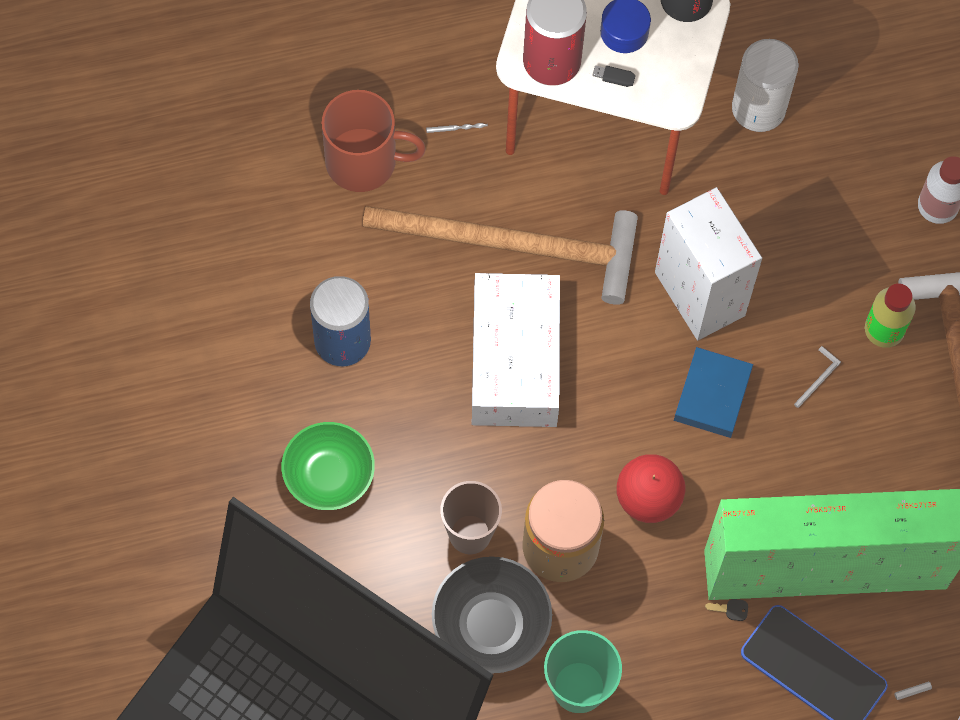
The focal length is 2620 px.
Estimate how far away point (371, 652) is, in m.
2.82
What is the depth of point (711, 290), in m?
2.93
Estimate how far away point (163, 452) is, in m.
3.01
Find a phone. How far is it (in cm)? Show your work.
Position in the image: (813, 667)
Opposite edges: (756, 628), (871, 710)
Apparent span = √((871 - 756)² + (710 - 628)²) = 141 px
Actual span ≈ 15.5 cm
Distance = focal length · actual span / apparent span = 2620 · 15.5 / 141 = 288.0 cm
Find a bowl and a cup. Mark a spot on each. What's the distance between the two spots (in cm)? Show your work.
Bowl: pixel (328, 466), depth ≈ 300.5 cm
Cup: pixel (470, 515), depth ≈ 298.6 cm
Difference across the image ≈ 17.2 cm
Depth difference = 300.5 - 298.6 = 1.9 cm
Distance = √(difference across the image² + depth difference²) = √(17.2² + 1.9²) = 17.3 cm
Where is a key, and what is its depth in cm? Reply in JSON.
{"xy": [731, 609], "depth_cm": 295.3}
